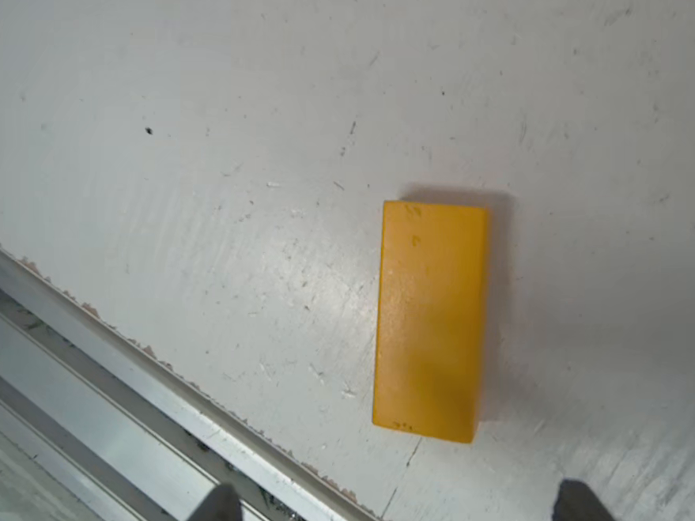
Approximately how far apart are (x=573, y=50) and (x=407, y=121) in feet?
0.154

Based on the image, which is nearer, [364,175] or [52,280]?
[364,175]

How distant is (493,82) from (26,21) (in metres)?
0.170

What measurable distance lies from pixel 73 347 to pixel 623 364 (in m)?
0.185

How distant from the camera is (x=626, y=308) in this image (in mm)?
138

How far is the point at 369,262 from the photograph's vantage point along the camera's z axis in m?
0.159

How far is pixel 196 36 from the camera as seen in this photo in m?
0.170

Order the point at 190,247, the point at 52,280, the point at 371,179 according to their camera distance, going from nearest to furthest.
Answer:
the point at 371,179 < the point at 190,247 < the point at 52,280

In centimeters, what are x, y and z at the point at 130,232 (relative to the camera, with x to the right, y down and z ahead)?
(-7.5, -1.0, 18.7)

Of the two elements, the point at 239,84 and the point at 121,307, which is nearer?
the point at 239,84

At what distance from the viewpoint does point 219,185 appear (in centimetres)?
17.3

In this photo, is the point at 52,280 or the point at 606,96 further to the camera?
the point at 52,280

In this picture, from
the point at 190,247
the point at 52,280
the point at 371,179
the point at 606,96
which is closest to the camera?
the point at 606,96

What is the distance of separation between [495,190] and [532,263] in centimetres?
2.1

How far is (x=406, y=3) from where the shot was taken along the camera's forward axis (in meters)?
0.146

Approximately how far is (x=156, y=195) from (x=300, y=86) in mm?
63

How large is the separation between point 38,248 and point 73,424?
0.062 meters

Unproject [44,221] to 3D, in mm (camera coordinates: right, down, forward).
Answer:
(-111, -14, 198)

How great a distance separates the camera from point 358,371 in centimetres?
16.4

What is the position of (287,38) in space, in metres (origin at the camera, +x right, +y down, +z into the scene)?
(-0.018, -0.065, 0.159)

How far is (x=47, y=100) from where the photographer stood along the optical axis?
19.2cm

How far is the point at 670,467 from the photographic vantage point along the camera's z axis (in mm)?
139

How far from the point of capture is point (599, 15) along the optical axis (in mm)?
131
